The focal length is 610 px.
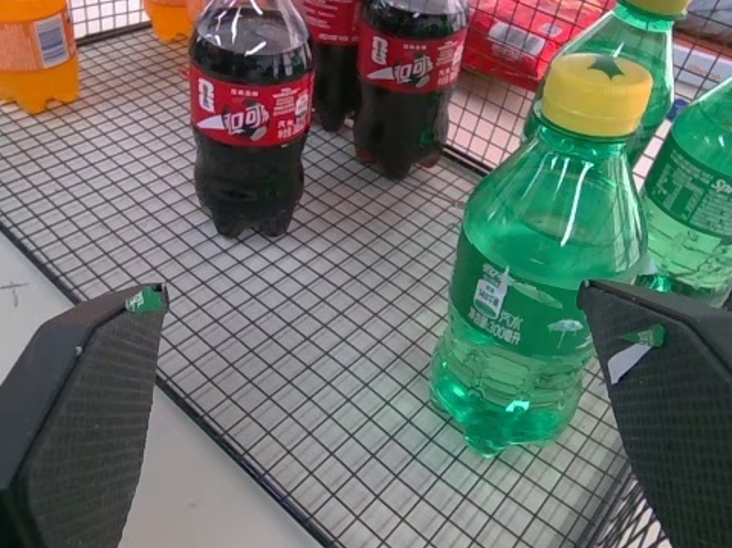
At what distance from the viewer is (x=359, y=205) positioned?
384 mm

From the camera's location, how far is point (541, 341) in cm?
21.2

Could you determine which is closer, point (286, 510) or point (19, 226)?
point (286, 510)

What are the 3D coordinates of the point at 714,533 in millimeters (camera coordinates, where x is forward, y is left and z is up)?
(73, -41, -30)

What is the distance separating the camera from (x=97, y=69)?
1.500 feet

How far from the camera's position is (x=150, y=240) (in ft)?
1.08

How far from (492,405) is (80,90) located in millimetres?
376

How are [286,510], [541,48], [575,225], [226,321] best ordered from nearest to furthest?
[575,225] < [286,510] < [226,321] < [541,48]

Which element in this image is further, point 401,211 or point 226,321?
point 401,211

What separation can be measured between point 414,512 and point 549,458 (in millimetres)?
70

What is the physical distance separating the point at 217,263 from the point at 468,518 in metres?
0.18

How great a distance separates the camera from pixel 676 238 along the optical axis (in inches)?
11.53

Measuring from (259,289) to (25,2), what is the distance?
0.23 metres

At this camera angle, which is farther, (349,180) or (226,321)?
(349,180)

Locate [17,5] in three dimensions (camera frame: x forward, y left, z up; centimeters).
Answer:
(34.4, 21.0, 16.3)

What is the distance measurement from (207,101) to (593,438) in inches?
9.49

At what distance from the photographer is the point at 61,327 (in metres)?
0.07

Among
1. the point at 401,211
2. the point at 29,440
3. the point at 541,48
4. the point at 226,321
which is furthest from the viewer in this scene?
the point at 541,48

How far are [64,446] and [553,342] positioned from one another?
0.584 feet

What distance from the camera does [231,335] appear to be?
0.29 m

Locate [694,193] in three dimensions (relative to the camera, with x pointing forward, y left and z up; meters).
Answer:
(0.276, -0.146, 0.036)

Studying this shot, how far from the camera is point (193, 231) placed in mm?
341

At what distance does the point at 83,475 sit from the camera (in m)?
0.07
